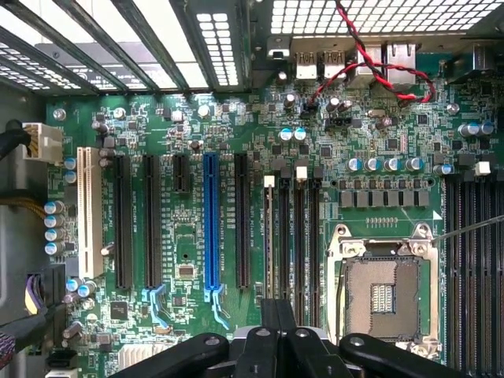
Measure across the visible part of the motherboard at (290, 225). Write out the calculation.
Actual size ≈ 29.5 cm
Edges: (47, 234), (483, 219)
Size in pixels = √((483 - 47)² + (234 - 219)²) = 436 px
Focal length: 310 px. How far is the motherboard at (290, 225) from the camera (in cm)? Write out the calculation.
Distance = focal length × actual size / size in pixels = 310 × 29.5 / 436 = 21.0 cm
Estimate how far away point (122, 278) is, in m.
0.207
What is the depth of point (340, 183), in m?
0.212
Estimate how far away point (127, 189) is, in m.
0.210
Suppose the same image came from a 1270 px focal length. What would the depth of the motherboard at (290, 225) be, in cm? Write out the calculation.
Distance = focal length × actual size / size in pixels = 1270 × 29.5 / 436 = 85.9 cm
